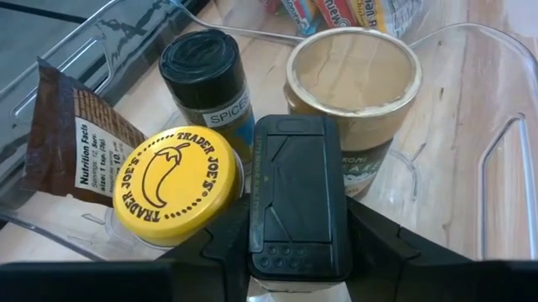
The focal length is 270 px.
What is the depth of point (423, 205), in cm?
19.9
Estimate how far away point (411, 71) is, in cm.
11.4
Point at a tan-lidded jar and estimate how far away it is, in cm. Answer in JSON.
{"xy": [354, 70], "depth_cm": 12.8}
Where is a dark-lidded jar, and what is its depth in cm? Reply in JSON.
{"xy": [200, 66], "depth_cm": 14.3}
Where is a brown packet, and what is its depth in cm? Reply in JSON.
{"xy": [82, 142], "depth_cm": 12.4}
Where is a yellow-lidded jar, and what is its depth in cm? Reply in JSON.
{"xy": [180, 179], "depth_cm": 10.0}
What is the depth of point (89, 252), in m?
0.20
